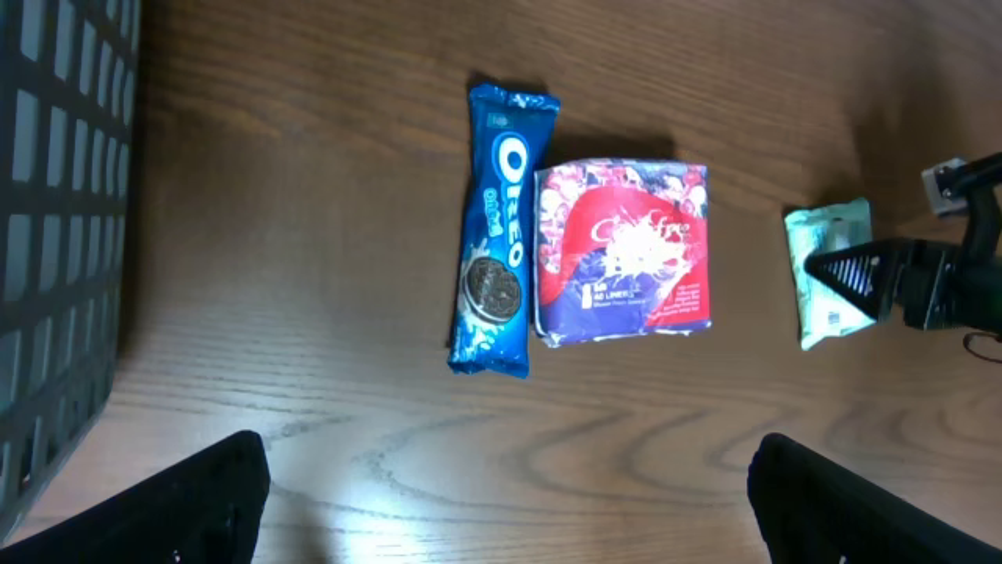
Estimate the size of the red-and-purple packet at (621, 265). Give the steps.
True span ≈ 11.9 cm
Opposite edges: (620, 159), (623, 335)
Apparent span = sqrt((623 - 620)^2 + (335 - 159)^2) = 176 px
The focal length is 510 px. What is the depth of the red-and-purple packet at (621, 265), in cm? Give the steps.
Depth = focal length * true span / apparent span = 510 * 11.9 / 176 = 34.5 cm
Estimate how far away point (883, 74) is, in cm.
48.3
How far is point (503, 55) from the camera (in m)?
0.36
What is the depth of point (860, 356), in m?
0.51
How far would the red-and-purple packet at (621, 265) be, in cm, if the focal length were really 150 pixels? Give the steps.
Depth = focal length * true span / apparent span = 150 * 11.9 / 176 = 10.1 cm
